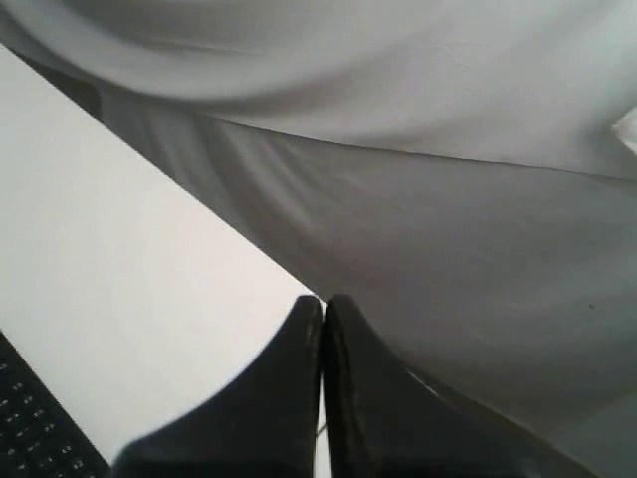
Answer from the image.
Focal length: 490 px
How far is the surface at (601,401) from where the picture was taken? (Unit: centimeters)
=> It's about 111.1 centimeters away.
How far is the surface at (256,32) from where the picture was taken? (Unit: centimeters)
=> It's about 117.8 centimeters away.
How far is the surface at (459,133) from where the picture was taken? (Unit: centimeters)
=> It's about 103.7 centimeters away.
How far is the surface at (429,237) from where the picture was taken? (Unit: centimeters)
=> It's about 118.3 centimeters away.
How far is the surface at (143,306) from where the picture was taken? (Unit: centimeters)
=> It's about 62.0 centimeters away.
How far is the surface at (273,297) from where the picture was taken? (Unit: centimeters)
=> It's about 68.9 centimeters away.
